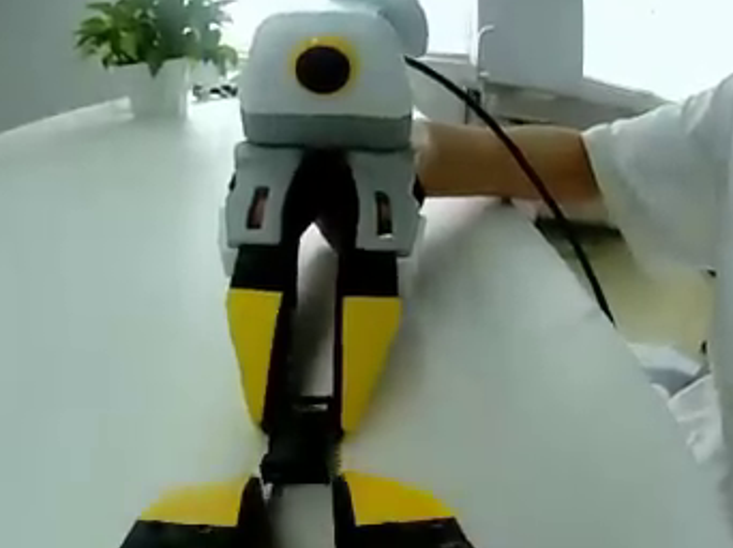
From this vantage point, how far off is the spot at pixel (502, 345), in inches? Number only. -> 8.0
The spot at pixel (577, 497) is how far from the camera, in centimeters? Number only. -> 12.7
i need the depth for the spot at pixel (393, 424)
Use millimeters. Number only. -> 156
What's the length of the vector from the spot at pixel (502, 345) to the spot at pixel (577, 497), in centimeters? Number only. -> 8.6
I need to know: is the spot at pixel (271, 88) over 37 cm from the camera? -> Nope
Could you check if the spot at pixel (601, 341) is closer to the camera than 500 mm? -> Yep
